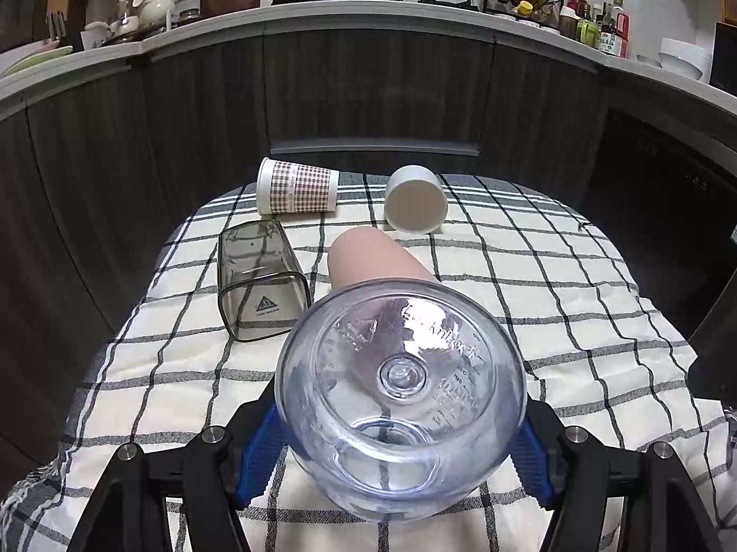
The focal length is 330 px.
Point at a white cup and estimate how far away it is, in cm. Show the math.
Pixel: (417, 204)
Opposite edges: (385, 197), (446, 202)
Span in pixels = sqrt((446 - 385)^2 + (202 - 197)^2) = 61 px
Physical span ≈ 6.5 cm
Depth = focal length * physical span / span in pixels = 330 * 6.5 / 61 = 35.2 cm
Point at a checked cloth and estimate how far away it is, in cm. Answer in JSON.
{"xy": [602, 354], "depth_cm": 23.9}
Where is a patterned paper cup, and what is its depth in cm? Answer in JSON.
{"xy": [287, 187], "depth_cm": 34.4}
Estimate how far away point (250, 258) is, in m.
0.22
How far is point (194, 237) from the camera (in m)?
0.34
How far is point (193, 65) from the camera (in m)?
0.58
